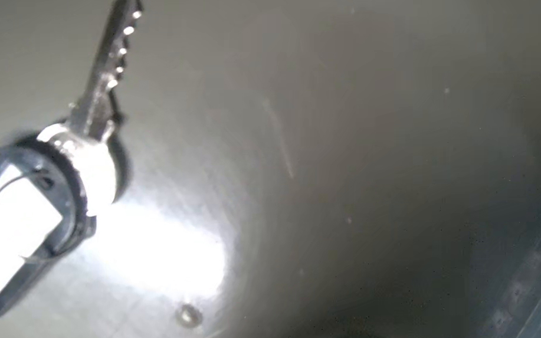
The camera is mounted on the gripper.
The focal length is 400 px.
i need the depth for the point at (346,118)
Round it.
Approximately 8 cm.
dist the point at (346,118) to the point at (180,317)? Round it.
Approximately 6 cm.
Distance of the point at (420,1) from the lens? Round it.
Approximately 7 cm.
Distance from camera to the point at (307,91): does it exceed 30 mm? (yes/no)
Yes.
